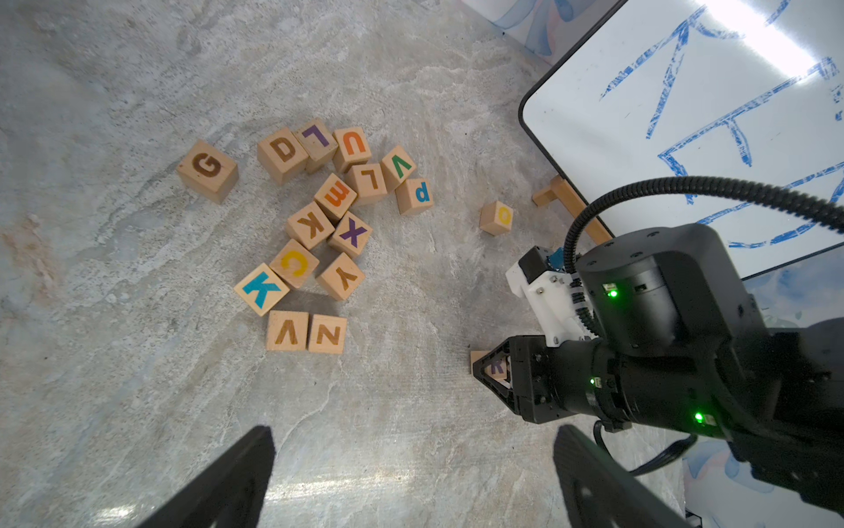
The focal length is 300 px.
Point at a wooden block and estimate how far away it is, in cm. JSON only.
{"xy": [206, 169], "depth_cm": 22.7}
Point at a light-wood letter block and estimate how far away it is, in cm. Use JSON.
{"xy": [309, 228], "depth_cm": 25.7}
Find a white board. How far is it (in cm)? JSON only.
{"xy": [678, 96], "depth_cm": 32.3}
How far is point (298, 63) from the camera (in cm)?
30.1
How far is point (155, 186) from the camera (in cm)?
23.5
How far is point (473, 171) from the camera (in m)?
0.398
